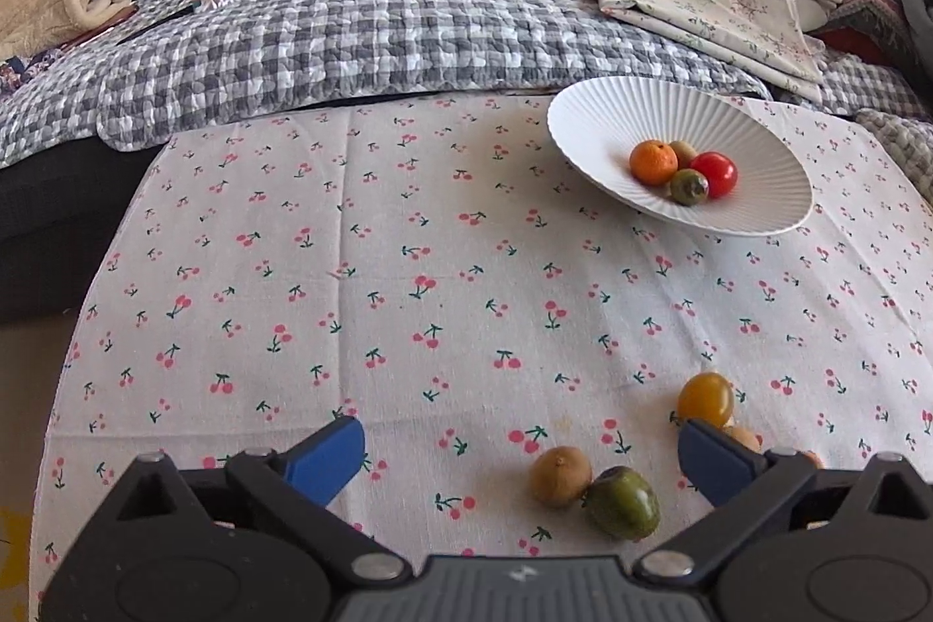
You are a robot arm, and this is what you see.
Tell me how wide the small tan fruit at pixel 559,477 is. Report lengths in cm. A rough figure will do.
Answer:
3 cm wide.
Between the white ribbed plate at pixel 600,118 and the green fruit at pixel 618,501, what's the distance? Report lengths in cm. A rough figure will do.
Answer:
About 30 cm apart.
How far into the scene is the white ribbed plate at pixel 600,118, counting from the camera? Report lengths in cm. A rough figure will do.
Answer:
I'd estimate 38 cm.
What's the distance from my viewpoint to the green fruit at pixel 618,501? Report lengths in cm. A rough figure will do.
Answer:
About 19 cm.
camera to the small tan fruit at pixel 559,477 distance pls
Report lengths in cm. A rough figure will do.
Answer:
20 cm.
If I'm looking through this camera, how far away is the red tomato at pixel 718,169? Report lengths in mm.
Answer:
Roughly 343 mm.
